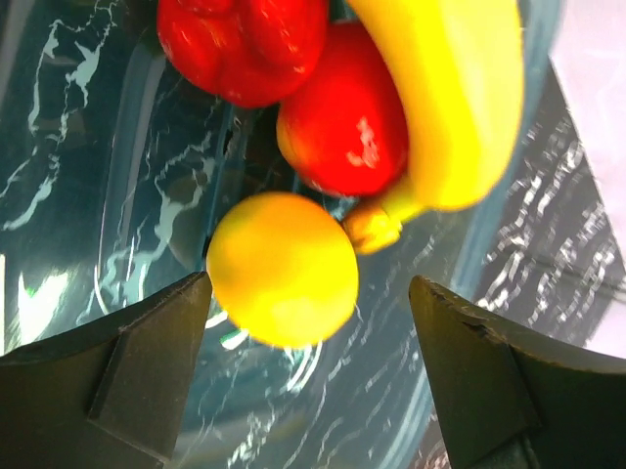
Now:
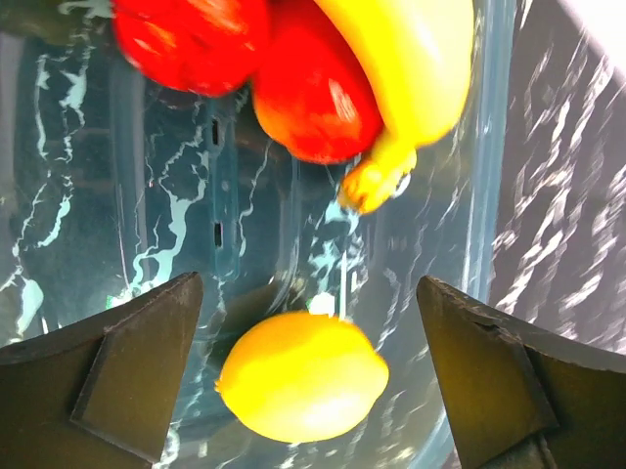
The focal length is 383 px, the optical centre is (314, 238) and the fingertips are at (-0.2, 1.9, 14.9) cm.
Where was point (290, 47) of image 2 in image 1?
[336, 81]
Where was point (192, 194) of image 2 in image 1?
[186, 200]
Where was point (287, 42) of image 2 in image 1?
[333, 74]
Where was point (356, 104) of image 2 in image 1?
[381, 149]
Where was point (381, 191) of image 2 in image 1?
[385, 237]
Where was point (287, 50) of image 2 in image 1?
[331, 83]
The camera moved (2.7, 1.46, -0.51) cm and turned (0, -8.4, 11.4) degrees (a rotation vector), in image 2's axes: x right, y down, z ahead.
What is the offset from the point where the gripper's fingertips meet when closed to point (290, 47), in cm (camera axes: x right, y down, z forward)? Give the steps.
Same point in image 1: (336, 81)
Lens distortion: small
Corrected for the turn = (336, 81) rotated by (0, 8.4, -11.4) degrees = (361, 72)
Parallax in x = 361 - 290 = 71 px
Pixels from centre = 361 - 314 = 47 px
Depth = (focal length · move right - pixels from centre · move ahead) / parallax = (383 · 2.7 - 47 · (-0.51)) / 71 = (1034.1 - (-23.97)) / 71 = 1058.07 / 71 = 14.9 cm
Right of the camera = (x - centre x) · depth / focal length = (290 - 314) · 14.9 / 383 = -0.9 cm
Down from the camera = (y - centre y) · depth / focal length = (47 - 238) · 14.9 / 383 = -7.4 cm
Offset = (right, down, depth) - fingertips = (-0.9, -7.4, 14.9) - (-0.2, 1.9, 14.9) = (-0.7, -9.3, 0.0) cm
Between the fingers? no
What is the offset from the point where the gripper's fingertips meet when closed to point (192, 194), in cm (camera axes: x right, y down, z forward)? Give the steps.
Same point in image 1: (186, 200)
Lens distortion: small
Corrected for the turn = (186, 200) rotated by (0, 8.4, -11.4) degrees = (241, 221)
Parallax in x = 241 - 192 = 49 px
Pixels from centre = 241 - 314 = -73 px
Depth = (focal length · move right - pixels from centre · move ahead) / parallax = (383 · 2.7 - (-73) · (-0.51)) / 49 = (1034.1 - 37.23) / 49 = 996.87 / 49 = 20.3 cm
Right of the camera = (x - centre x) · depth / focal length = (192 - 314) · 20.3 / 383 = -6.5 cm
Down from the camera = (y - centre y) · depth / focal length = (194 - 238) · 20.3 / 383 = -2.3 cm
Offset = (right, down, depth) - fingertips = (-6.5, -2.3, 20.3) - (-0.2, 1.9, 14.9) = (-6.3, -4.2, 5.4) cm
Between the fingers? no
